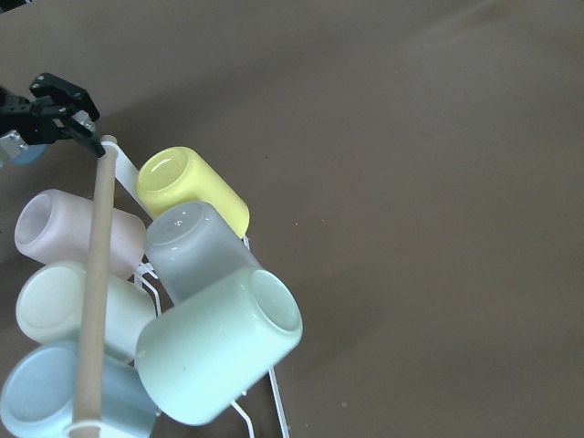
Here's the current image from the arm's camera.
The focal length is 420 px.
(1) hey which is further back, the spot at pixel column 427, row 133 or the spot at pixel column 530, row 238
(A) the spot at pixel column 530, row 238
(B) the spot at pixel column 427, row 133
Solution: B
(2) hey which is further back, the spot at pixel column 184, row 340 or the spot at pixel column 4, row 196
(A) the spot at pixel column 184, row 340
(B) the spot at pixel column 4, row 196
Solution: B
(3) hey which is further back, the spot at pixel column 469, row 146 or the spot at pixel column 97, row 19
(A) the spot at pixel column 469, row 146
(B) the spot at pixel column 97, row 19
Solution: B
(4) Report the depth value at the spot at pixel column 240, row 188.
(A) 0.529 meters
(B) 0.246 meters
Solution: A
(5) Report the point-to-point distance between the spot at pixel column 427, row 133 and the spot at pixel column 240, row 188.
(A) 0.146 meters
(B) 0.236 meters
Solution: B
